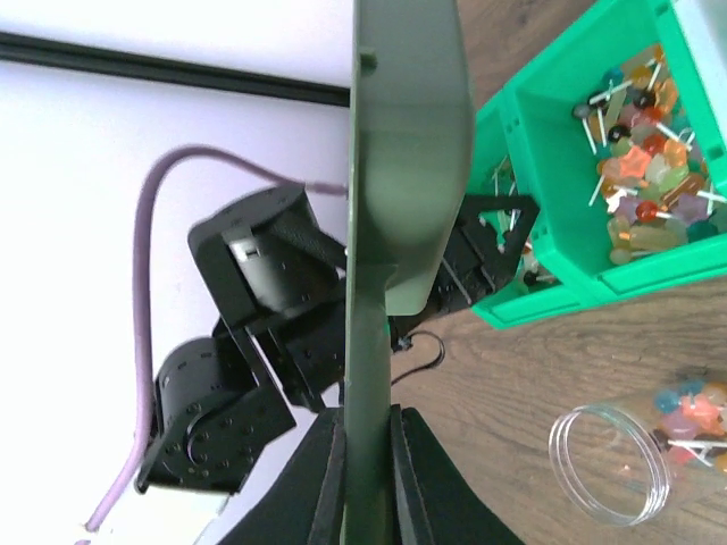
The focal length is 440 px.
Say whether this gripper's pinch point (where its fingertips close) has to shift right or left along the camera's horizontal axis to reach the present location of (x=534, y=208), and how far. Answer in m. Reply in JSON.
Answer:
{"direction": "right", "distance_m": 0.121}

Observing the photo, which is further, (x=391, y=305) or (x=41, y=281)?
(x=41, y=281)

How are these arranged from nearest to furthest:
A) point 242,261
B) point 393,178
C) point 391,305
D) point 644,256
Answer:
point 393,178 → point 391,305 → point 242,261 → point 644,256

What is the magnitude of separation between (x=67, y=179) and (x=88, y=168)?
0.03 m

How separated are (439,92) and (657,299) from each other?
324 millimetres

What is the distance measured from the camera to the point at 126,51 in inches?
25.99

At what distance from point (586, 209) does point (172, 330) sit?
0.59 m

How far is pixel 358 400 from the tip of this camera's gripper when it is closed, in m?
0.02

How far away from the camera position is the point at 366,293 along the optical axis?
0.10m

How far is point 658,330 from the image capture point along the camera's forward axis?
0.33 m

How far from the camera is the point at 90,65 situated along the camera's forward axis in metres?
0.64

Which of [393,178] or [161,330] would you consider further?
[161,330]

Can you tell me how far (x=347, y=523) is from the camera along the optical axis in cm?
7.1

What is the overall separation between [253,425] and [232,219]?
0.11m

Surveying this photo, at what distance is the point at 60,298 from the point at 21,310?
1.88 inches

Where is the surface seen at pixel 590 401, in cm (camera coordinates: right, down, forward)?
(19.8, 11.2, 38.1)

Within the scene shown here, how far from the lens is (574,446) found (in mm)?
397

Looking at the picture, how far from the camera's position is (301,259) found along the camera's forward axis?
0.24 metres

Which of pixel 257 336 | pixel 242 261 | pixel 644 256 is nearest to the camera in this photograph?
pixel 242 261

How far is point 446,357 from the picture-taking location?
1.850 ft

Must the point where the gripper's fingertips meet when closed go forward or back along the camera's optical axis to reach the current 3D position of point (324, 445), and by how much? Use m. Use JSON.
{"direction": "back", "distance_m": 0.023}

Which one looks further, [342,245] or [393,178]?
[342,245]

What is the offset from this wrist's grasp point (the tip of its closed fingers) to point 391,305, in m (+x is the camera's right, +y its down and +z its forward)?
(0.007, -0.025, 0.032)

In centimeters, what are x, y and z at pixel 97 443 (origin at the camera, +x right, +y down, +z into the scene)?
(-37.4, 24.2, 62.1)

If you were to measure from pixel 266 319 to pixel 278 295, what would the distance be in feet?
0.06

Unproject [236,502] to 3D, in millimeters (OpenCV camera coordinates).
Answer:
(-197, 364, 697)

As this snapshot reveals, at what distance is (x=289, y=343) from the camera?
0.833 ft
